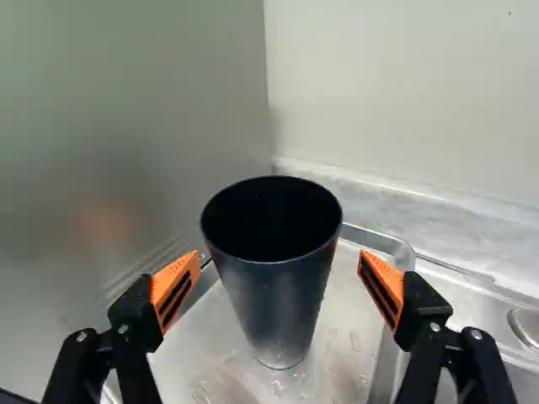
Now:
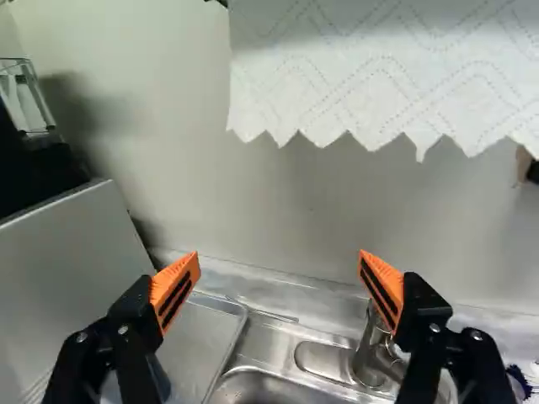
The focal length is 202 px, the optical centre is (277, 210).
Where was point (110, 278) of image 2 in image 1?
[233, 153]
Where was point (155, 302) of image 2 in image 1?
on the gripper
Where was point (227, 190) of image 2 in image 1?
[452, 19]
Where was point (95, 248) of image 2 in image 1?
[227, 90]
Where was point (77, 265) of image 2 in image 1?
[204, 101]
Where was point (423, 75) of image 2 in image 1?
out of view
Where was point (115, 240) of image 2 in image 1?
[248, 94]
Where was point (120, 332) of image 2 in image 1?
on the gripper
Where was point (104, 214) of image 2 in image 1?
[245, 37]
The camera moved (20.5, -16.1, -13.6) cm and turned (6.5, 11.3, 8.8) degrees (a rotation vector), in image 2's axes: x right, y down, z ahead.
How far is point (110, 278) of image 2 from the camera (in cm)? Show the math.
Same point in image 1: (233, 153)
Lens distortion: small
Without the rotation = (233, 153) rotated by (-6.5, -11.3, -8.8) degrees = (184, 185)
Parallax in y = 185 − 278 = -93 px
Pixels from centre = 185 − 210 = -25 px
Depth = (focal length × move down − pixels from centre × move ahead) ÷ parallax = (202 × (-16.1) − (-25) × (-13.6)) ÷ (-93) = (-3252.2 − 340) ÷ (-93) = -3592.2 ÷ (-93) = 38.6 cm
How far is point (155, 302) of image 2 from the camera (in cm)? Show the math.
Same point in image 1: it moves with the camera, so can't triangulate
Estimated depth ≈ 11.7 cm
